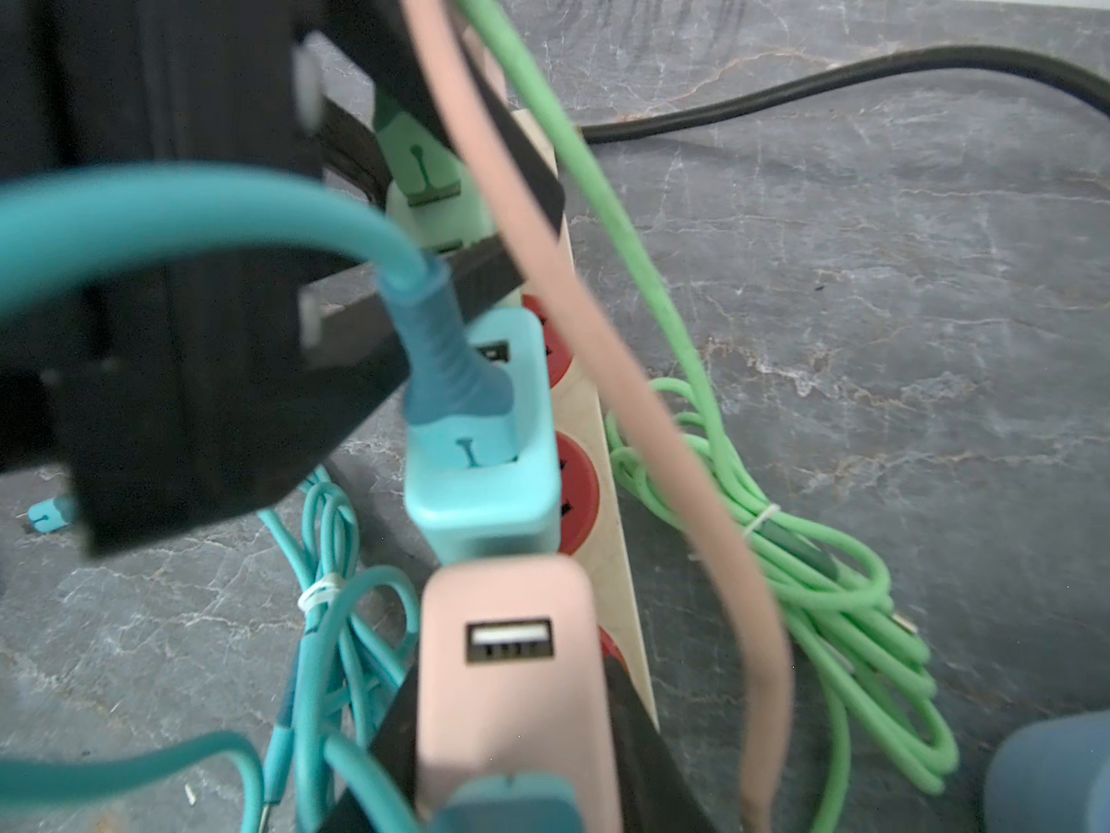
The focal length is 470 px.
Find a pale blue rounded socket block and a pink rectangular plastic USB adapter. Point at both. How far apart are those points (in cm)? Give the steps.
Pale blue rounded socket block: pixel (487, 510), depth ≈ 7.1 cm
Pink rectangular plastic USB adapter: pixel (510, 713), depth ≈ 6.5 cm
Difference across the image ≈ 2.5 cm
Depth difference = 7.1 - 6.5 = 0.6 cm
Straight-line distance = sqrt(difference across the image^2 + depth difference^2) = sqrt(2.5^2 + 0.6^2) = 2.6 cm
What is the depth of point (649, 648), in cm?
13.1
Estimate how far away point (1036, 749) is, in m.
0.10
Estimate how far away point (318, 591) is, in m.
0.14
